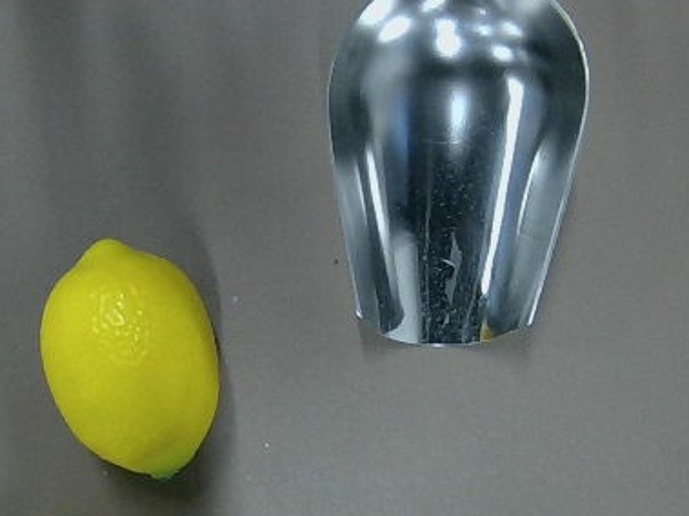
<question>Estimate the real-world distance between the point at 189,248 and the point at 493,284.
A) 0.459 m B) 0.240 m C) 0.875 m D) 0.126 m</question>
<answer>D) 0.126 m</answer>
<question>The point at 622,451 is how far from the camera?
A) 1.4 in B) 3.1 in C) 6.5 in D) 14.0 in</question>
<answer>D) 14.0 in</answer>
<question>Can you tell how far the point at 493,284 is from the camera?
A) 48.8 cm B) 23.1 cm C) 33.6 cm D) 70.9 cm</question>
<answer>C) 33.6 cm</answer>
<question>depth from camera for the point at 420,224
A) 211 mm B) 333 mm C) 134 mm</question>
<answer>B) 333 mm</answer>
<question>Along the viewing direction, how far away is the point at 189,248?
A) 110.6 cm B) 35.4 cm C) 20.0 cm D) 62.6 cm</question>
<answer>B) 35.4 cm</answer>
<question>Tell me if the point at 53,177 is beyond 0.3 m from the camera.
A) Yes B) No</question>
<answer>A) Yes</answer>
